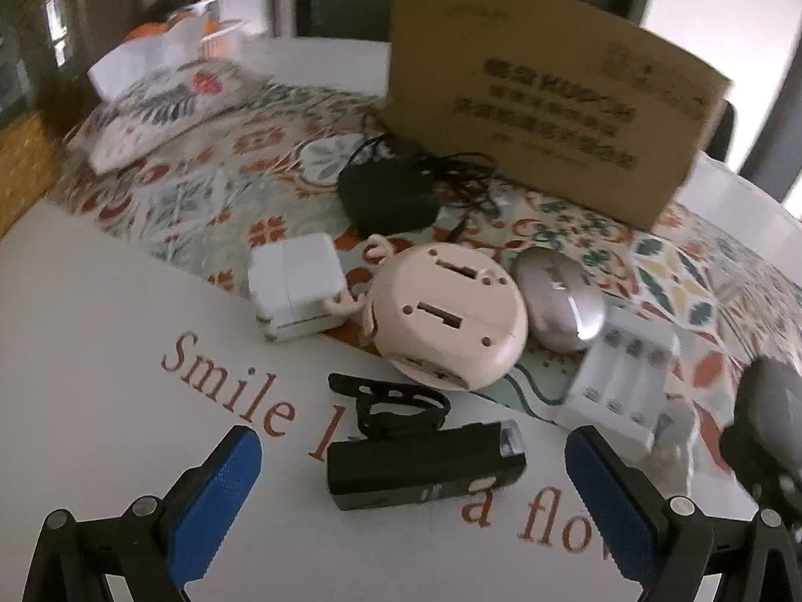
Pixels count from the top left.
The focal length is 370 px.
[request] If I put my fingers on the right side of the floral tissue pouch, from the camera's view, are they between the floral tissue pouch and the black clip?
(A) yes (B) no
[reply] (A) yes
[request] If the arm on the image's left takes whichever of the two is further left, which does it take, the floral tissue pouch or the silver mouse?
(A) the floral tissue pouch (B) the silver mouse
[reply] (A) the floral tissue pouch
[request] To slide the white battery charger toward the centre of the photo, which side of it should you push on, right or left?
(A) left (B) right
[reply] (B) right
[request] Which of the floral tissue pouch or the white battery charger could the wrist camera touch with a shorter straight move?
(A) the white battery charger (B) the floral tissue pouch
[reply] (A) the white battery charger
[request] Hooking the white battery charger and towing it rightward across the picture would take it which way, toward the centre or away from the centre?
(A) away from the centre (B) toward the centre
[reply] (A) away from the centre
[request] Suppose the silver mouse slid a tiny bit left within the picture. Would its on-screen distance from the white adapter grow?
(A) yes (B) no
[reply] (B) no
